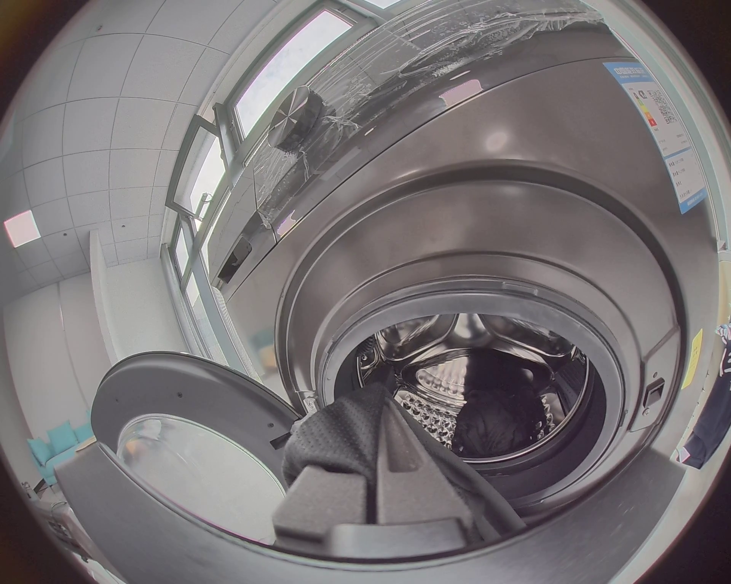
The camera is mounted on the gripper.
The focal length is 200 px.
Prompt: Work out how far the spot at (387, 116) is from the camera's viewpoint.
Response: About 3.9 in

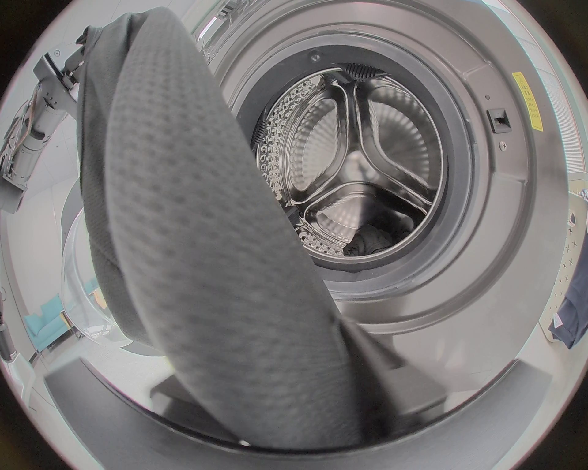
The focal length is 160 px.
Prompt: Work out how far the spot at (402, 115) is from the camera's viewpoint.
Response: About 10.8 in

